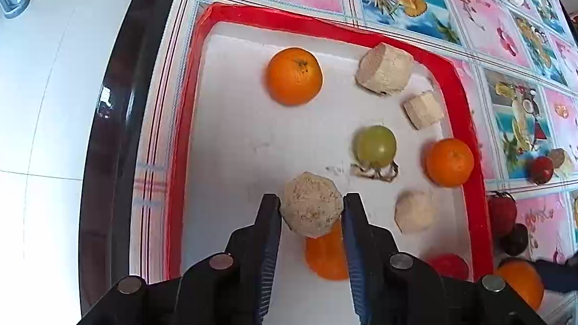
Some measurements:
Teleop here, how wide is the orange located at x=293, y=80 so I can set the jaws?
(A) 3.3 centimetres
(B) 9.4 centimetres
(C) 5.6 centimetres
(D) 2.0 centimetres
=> A
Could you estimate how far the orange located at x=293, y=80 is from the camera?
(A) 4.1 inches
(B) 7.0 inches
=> B
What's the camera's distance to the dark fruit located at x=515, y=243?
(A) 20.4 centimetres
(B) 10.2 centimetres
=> A
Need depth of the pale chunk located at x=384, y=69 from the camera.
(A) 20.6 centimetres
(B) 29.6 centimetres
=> A
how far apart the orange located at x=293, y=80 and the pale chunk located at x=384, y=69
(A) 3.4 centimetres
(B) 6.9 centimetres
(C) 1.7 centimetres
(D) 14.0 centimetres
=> B
